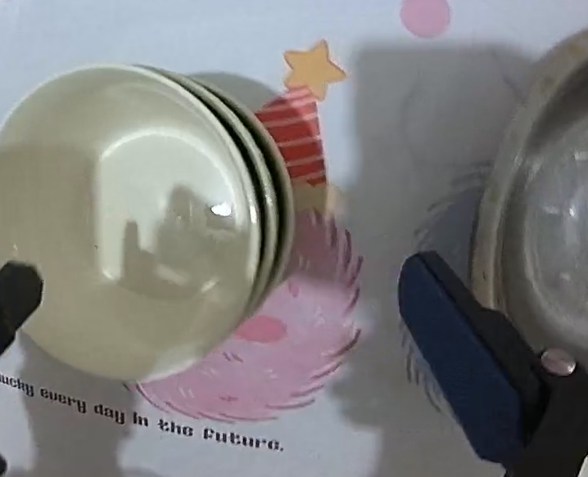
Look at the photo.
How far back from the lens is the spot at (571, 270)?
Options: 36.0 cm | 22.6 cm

22.6 cm

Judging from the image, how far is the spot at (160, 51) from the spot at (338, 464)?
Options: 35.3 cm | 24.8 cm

24.8 cm

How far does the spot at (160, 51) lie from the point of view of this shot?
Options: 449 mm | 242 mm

242 mm

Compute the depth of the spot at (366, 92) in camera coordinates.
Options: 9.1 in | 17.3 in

9.1 in

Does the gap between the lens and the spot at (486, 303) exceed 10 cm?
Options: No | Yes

Yes

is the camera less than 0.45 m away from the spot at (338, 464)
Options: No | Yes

Yes

